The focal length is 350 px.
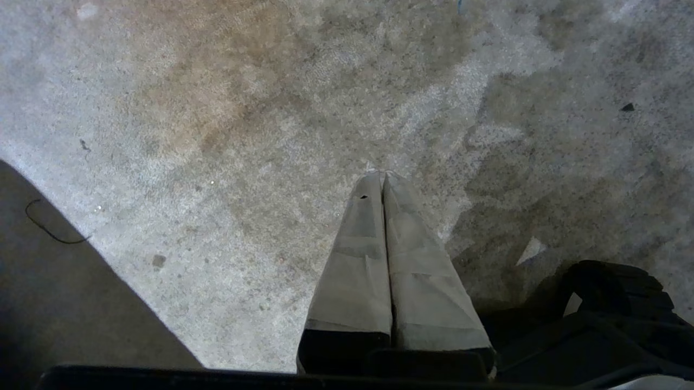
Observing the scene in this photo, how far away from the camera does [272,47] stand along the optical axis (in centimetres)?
43.1

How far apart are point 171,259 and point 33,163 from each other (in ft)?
0.767

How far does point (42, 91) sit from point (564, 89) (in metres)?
0.676

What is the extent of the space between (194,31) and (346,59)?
191mm

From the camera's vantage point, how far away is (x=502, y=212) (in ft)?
1.566

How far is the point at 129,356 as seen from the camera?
1.888ft

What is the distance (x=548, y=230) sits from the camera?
0.482m

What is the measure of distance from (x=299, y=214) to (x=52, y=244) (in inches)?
15.29

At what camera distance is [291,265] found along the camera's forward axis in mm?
511

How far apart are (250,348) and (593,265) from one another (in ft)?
1.667

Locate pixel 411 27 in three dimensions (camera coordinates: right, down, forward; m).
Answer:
(0.077, -0.209, 0.419)

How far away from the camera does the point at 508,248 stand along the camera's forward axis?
49.2cm

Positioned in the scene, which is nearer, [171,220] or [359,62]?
[359,62]

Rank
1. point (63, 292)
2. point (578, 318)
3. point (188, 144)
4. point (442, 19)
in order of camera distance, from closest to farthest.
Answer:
point (578, 318)
point (442, 19)
point (188, 144)
point (63, 292)

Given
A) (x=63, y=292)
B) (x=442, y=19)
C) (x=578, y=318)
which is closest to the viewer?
(x=578, y=318)

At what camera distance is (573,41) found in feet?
1.362

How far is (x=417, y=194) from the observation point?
474mm

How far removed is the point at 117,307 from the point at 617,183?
75.5cm

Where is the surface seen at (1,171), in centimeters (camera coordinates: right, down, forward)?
(-49.7, -4.2, 50.2)

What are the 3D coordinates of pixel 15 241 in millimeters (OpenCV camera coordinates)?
(-508, 62, 533)

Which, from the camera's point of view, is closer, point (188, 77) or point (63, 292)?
point (188, 77)

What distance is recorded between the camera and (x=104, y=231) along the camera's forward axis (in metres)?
0.516

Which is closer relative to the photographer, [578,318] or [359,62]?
[578,318]
